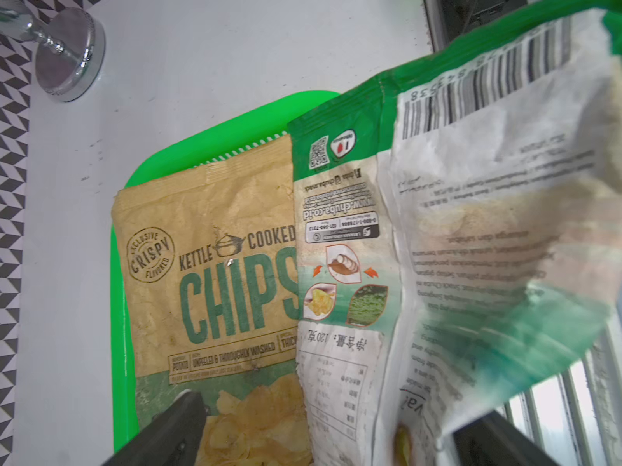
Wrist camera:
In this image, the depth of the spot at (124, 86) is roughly 0.430 meters.
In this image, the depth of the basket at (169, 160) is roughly 0.251 meters.
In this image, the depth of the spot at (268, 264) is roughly 0.196 meters.
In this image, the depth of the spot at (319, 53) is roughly 0.321 meters.
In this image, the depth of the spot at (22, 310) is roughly 0.449 meters.
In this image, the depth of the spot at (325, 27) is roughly 0.324 meters.
